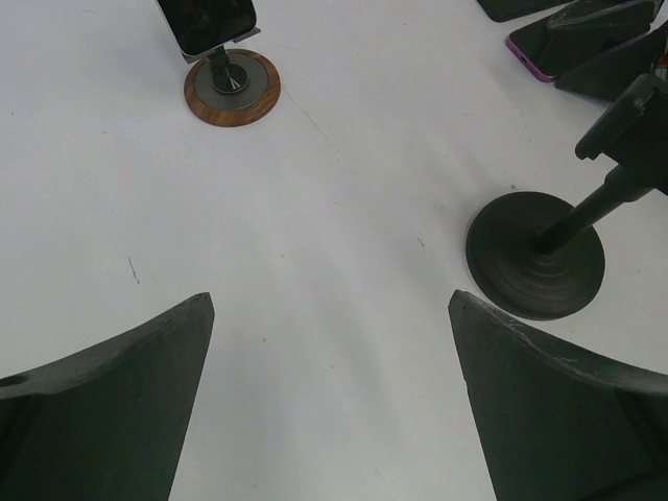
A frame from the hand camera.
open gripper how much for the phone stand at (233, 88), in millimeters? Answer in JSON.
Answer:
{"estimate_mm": 92}
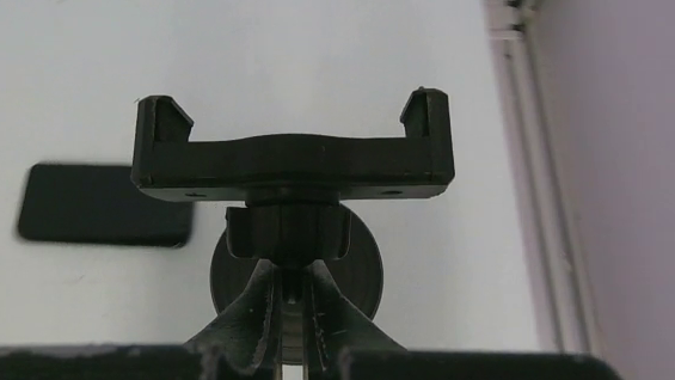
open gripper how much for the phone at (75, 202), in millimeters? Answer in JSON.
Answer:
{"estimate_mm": 68}
